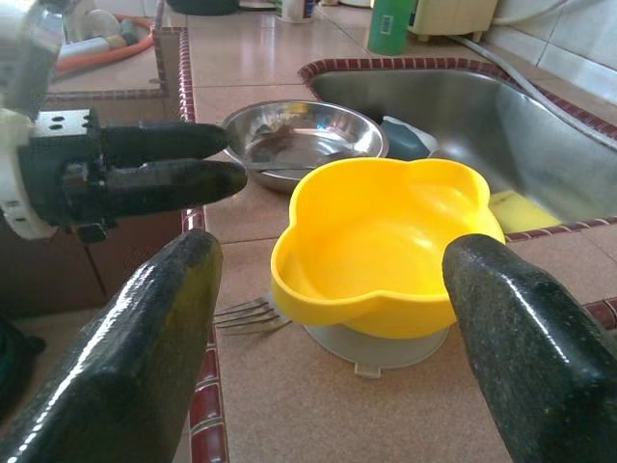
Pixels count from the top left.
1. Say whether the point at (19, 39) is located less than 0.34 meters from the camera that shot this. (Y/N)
Y.
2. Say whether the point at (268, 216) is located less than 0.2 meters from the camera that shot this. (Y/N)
N.
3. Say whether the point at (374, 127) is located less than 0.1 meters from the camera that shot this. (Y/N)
N.
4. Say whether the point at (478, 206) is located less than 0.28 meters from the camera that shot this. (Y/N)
Y.
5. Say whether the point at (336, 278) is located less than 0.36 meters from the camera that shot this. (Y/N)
Y.
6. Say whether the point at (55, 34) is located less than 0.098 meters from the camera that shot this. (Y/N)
N.
